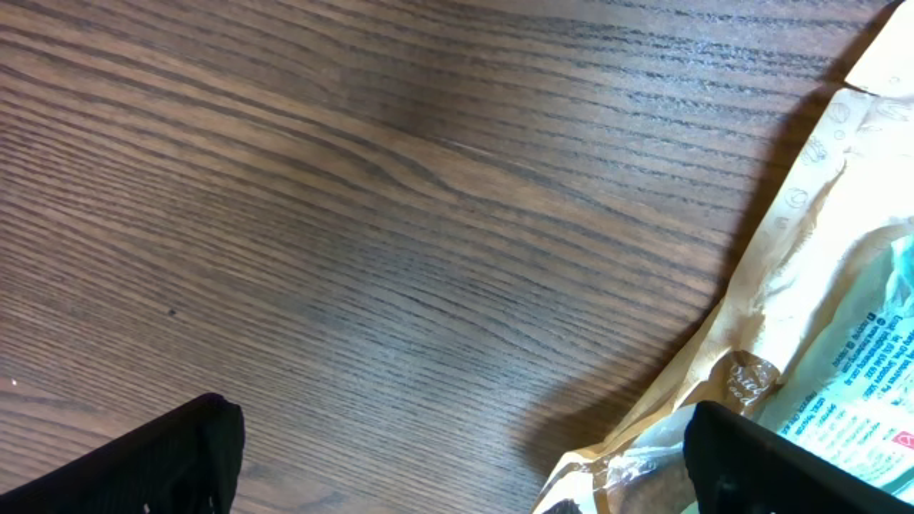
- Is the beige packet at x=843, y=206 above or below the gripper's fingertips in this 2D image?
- above
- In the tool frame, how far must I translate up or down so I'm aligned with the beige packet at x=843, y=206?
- 2.9 cm up
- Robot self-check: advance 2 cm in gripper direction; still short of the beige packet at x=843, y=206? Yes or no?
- yes
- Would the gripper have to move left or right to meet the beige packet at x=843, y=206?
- right
